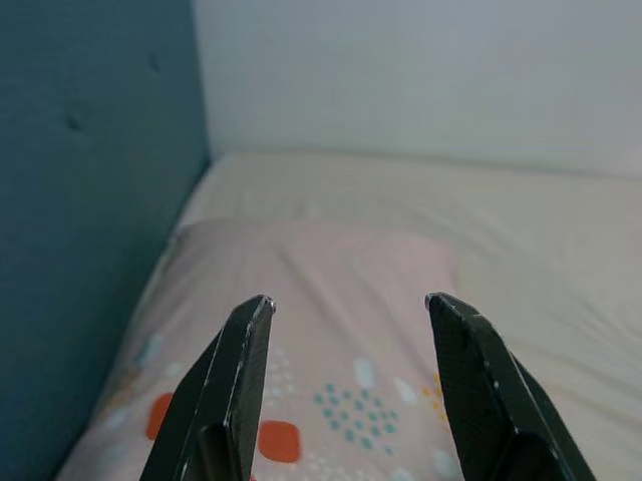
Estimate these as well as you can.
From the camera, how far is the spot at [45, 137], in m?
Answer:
Depth: 0.331 metres.
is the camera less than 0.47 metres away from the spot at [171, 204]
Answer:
No
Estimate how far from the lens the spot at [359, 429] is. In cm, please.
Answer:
The depth is 28.6 centimetres.
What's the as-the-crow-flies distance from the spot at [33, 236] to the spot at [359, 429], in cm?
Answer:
Roughly 29.1 centimetres.
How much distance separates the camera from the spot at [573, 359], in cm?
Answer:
Its depth is about 50.4 centimetres.
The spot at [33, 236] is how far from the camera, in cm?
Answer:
Estimated at 32.5 centimetres.
